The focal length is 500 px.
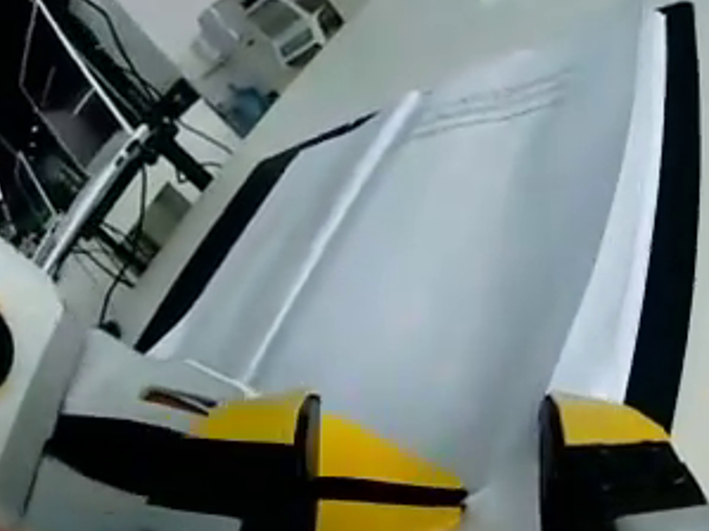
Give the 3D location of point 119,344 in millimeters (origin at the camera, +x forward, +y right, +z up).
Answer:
(154, -79, -29)

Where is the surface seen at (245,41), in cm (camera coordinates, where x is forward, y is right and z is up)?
(349.9, -87.6, 167.4)

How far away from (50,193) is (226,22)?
8.889 ft

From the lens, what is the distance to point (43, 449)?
0.402 feet

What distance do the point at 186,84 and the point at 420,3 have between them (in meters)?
3.964

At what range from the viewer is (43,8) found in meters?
0.511

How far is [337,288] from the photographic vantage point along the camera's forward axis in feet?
0.833

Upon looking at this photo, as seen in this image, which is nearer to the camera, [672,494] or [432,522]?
[672,494]

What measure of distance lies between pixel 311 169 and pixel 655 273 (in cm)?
33.3

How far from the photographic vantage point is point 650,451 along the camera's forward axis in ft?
0.266

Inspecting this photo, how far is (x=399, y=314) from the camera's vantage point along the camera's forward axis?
0.206 m

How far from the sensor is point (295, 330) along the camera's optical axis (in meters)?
0.256

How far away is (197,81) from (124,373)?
436.9 centimetres

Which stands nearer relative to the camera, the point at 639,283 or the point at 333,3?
the point at 639,283

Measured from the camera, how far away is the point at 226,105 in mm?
3997

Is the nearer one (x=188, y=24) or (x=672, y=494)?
(x=672, y=494)

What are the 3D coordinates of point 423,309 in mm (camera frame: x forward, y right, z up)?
(199, 27, -18)

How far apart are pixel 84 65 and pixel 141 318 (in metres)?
0.339

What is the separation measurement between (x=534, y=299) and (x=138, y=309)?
1.682 feet

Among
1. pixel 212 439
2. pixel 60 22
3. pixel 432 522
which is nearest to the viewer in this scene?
pixel 212 439

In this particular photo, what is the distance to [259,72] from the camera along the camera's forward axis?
3709mm

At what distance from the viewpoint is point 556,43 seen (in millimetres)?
261

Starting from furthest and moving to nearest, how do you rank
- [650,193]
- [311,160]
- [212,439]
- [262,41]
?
1. [262,41]
2. [311,160]
3. [650,193]
4. [212,439]
